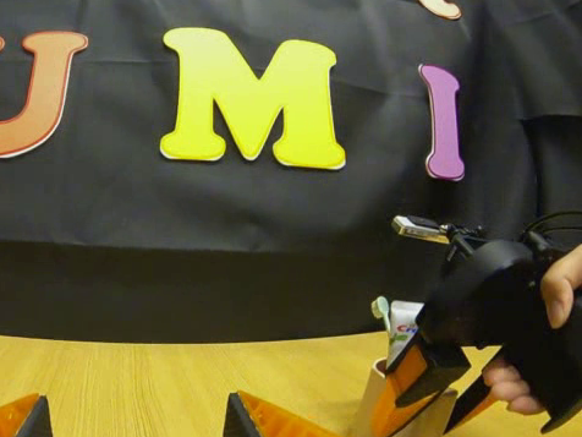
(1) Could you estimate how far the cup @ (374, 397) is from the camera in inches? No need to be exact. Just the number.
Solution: 13
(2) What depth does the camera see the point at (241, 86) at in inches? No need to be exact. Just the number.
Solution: 27
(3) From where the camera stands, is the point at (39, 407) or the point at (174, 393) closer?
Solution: point at (39, 407)
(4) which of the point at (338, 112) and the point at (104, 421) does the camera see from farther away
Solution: point at (338, 112)
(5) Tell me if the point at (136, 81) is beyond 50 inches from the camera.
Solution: No
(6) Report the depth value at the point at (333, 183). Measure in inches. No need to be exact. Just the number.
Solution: 29
